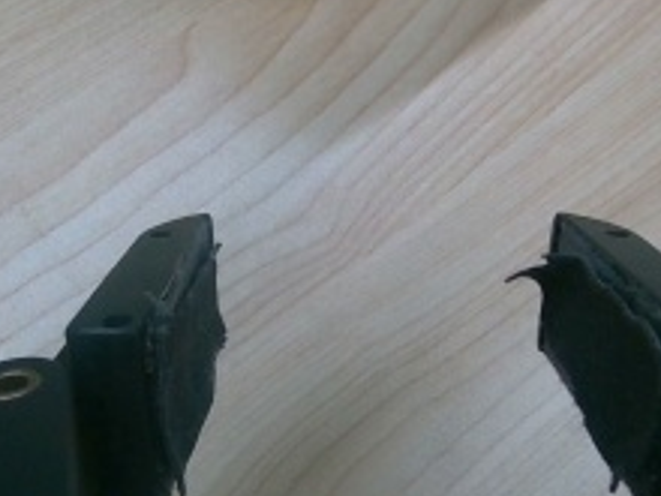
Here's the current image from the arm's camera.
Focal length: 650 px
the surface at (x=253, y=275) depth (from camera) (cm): 16
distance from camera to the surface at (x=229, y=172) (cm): 17
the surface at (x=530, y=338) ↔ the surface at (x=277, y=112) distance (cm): 9
